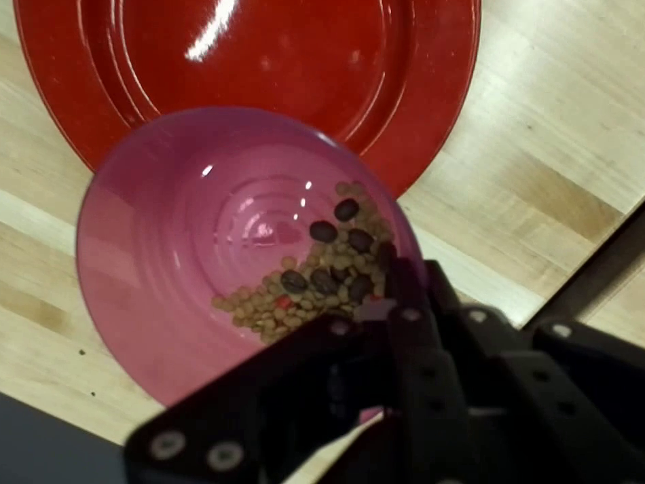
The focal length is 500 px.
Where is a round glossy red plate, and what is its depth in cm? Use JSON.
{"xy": [299, 36], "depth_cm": 29.8}
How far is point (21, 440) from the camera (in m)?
0.544
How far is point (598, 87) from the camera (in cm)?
30.4
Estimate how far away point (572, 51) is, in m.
0.296
